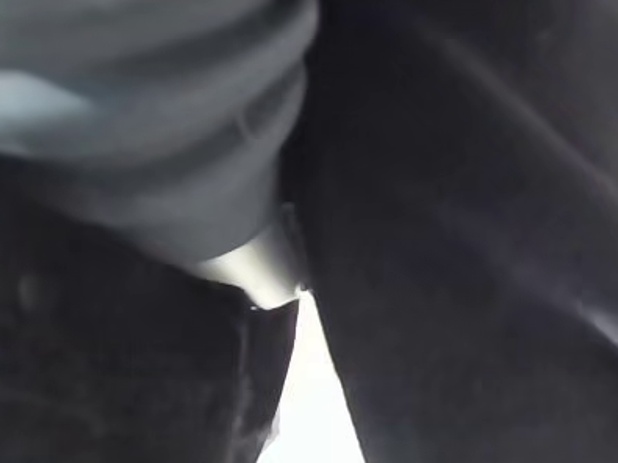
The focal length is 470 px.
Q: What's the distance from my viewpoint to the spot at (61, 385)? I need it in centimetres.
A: 6.5 cm.
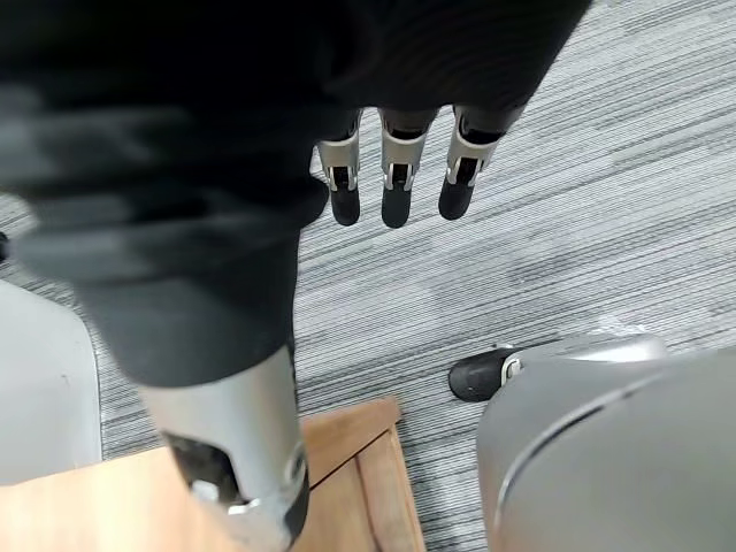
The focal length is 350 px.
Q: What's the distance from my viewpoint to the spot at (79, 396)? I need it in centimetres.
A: 75.6 cm.
